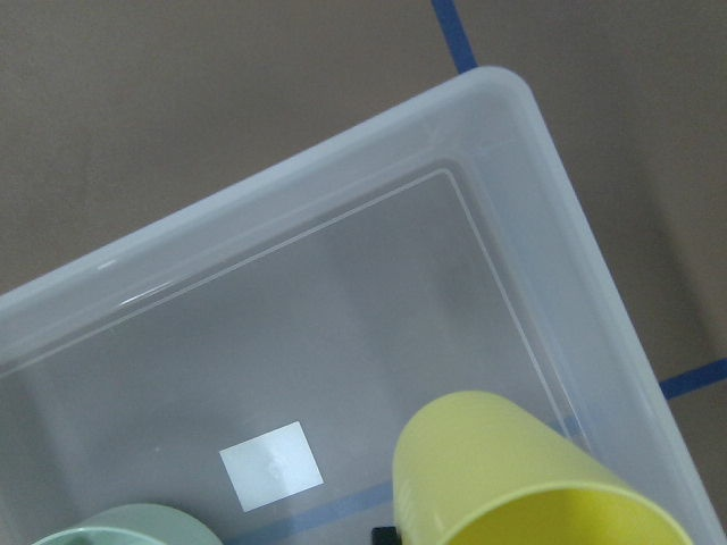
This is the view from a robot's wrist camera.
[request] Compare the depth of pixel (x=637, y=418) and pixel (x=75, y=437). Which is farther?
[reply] pixel (x=75, y=437)
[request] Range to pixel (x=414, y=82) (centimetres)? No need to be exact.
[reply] 26 cm
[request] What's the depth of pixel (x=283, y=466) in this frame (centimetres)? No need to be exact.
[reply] 27 cm
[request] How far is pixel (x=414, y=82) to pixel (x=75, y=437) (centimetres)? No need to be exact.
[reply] 25 cm
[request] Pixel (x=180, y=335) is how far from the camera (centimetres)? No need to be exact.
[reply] 27 cm
